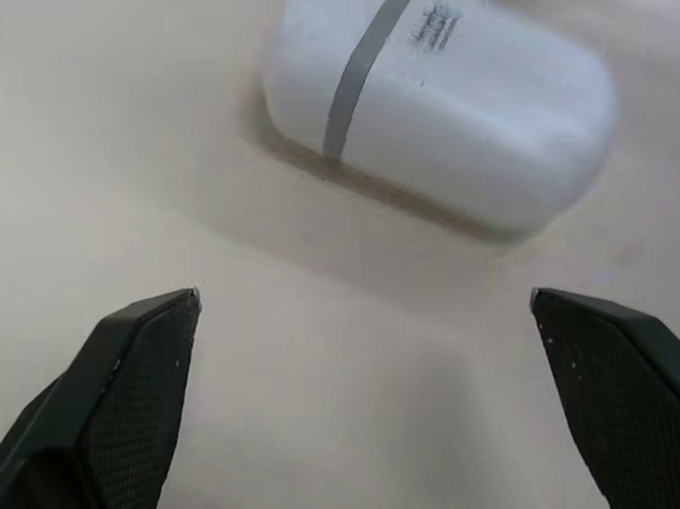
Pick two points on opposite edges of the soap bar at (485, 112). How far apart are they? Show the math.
Physical span ≈ 10.4 cm
Opposite edges: (279, 24), (602, 162)
Span in the image = √((602 − 279)² + (162 − 24)²) = 351 px
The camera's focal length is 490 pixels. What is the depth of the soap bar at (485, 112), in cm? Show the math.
Distance = focal length × physical span ÷ span in the image = 490 × 10.4 ÷ 351 = 14.5 cm
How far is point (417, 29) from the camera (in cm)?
14.6
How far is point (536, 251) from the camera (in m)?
0.164
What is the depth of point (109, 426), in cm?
6.1
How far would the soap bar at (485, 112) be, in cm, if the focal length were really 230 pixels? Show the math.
Distance = focal length × physical span ÷ span in the image = 230 × 10.4 ÷ 351 = 6.8 cm
